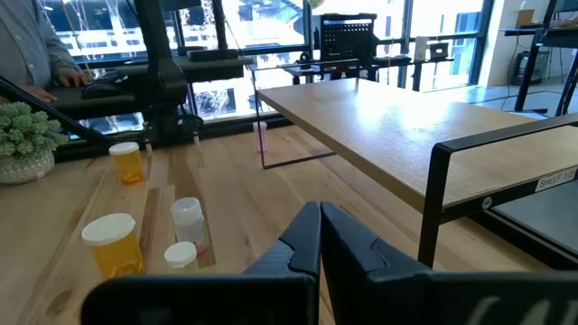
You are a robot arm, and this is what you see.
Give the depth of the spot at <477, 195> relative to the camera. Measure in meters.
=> Roughly 0.162 m from the viewpoint.
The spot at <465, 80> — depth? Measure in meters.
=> Its depth is about 4.234 m.
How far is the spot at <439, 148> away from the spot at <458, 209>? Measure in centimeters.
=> Best guess: 3.9 cm.
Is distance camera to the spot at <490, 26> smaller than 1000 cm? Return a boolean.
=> true
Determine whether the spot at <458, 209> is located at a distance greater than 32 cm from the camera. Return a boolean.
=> false
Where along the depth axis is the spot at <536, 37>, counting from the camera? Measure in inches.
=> I'd estimate 112.2 in.
